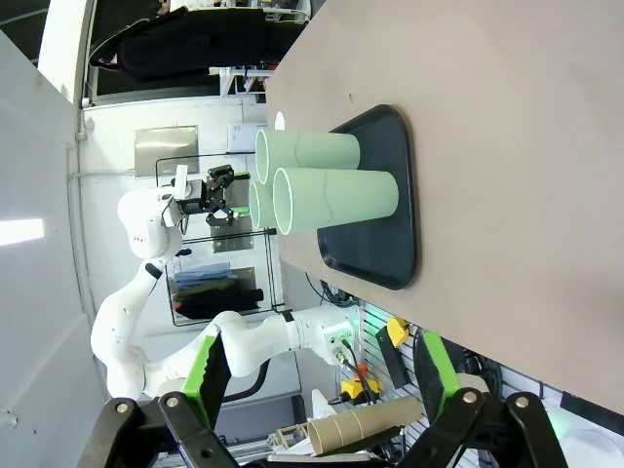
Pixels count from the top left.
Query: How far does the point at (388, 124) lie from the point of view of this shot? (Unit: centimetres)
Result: 47.1 centimetres
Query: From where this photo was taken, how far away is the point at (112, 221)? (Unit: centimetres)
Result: 364.8 centimetres
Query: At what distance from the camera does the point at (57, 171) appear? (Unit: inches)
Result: 112.8 inches
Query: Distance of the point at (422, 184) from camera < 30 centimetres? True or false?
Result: false
